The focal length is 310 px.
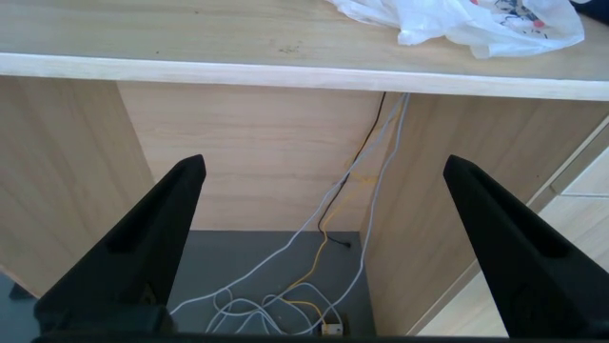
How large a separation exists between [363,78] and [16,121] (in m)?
0.54

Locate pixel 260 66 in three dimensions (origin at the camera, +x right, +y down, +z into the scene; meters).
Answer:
(-0.034, -0.100, 0.266)

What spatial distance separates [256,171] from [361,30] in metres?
0.71

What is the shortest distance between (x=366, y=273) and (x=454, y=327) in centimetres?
42.9

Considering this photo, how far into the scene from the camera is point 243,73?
0.27 meters

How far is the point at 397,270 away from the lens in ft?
2.83

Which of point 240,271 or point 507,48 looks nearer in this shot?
point 507,48

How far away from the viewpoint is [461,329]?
0.73m

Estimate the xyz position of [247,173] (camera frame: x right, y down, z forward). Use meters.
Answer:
(-0.164, -0.029, 0.990)

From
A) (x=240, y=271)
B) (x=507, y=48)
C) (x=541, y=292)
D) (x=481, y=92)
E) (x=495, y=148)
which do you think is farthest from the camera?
(x=240, y=271)

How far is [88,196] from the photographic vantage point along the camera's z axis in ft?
2.15

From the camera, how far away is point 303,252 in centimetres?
116.2

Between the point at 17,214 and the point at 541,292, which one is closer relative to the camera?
the point at 541,292

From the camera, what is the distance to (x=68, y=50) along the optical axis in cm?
25.9

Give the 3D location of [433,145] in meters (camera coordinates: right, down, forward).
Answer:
(0.282, -0.080, 0.659)

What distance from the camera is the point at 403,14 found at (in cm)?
26.9

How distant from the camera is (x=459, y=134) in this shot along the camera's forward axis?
0.57m

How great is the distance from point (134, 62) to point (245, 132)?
1.996 ft

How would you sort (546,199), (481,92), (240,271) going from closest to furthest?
(481,92) → (546,199) → (240,271)

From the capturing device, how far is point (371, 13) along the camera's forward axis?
32.3 cm

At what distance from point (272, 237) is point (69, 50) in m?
0.99

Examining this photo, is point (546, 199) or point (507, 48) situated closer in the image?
point (507, 48)

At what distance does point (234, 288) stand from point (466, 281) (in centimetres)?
75.8
